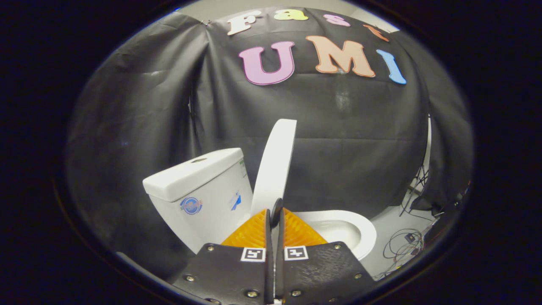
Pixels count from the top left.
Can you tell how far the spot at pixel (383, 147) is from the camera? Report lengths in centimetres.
60.1

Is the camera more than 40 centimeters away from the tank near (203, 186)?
no

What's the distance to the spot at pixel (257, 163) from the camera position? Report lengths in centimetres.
78.8

